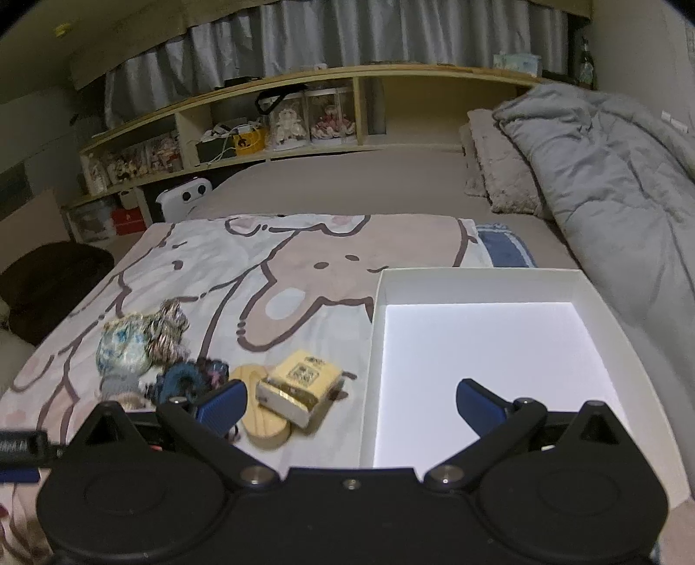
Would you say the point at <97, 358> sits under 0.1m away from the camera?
no
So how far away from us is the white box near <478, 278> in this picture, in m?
0.368m
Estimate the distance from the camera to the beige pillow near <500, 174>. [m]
0.645m
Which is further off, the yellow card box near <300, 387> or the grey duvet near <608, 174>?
the grey duvet
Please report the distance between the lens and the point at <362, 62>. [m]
1.029m
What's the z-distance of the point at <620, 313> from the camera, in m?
0.333m
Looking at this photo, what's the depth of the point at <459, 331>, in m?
0.348m
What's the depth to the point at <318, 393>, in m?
0.268m
